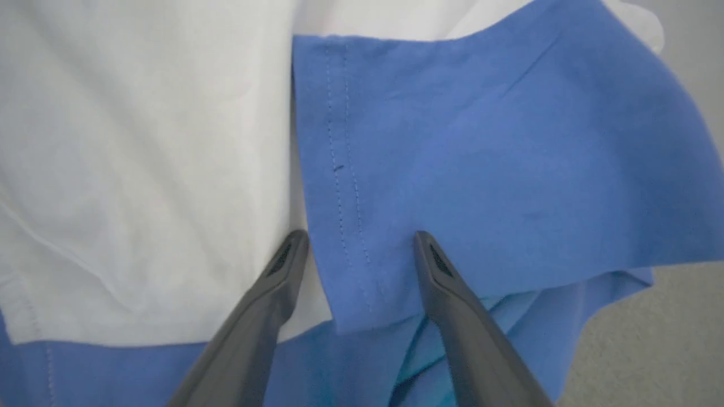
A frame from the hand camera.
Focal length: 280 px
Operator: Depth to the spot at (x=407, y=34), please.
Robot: 12.5 cm
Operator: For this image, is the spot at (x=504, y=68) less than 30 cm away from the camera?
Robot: yes
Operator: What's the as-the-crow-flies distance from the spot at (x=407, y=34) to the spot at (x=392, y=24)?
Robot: 0.8 cm
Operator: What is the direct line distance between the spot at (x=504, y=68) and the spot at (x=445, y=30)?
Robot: 3.5 cm
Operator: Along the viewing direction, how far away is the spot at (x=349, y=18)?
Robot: 11.7 cm
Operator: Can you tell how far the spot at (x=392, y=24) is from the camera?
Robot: 12.3 cm
